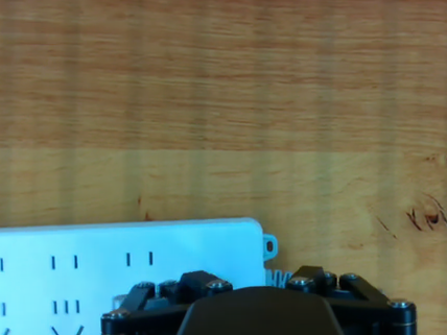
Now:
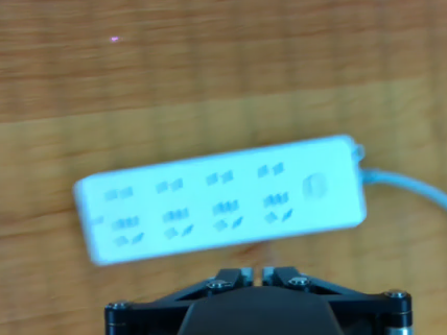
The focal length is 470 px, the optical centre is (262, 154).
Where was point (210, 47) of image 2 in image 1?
[94, 77]
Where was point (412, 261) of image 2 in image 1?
out of view
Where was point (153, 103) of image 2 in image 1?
[5, 141]
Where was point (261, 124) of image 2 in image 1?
[150, 188]
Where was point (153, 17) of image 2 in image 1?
[23, 27]
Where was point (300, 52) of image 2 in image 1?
[213, 99]
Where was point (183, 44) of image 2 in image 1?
[58, 68]
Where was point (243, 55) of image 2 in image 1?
[137, 93]
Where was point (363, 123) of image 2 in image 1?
[287, 204]
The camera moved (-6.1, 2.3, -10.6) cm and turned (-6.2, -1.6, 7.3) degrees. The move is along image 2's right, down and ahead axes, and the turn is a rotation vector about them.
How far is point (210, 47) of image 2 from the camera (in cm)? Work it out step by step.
Same point in image 1: (94, 77)
Lens distortion: small
Corrected for the turn = (94, 77) rotated by (6.2, 1.6, -7.3) degrees = (93, 46)
Parallax in x = 93 - 210 = -117 px
Pixels from centre = 93 - 262 = -169 px
Depth = (focal length * move right - pixels from centre * move ahead) / parallax = (470 * (-6.1) - (-169) * (-10.6)) / (-117) = (-2867 - 1791.4) / (-117) = -4658.4 / (-117) = 39.8 cm
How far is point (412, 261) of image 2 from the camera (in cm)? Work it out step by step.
Same point in image 1: out of view, so can't triangulate
Estimated depth ~ 41.8 cm
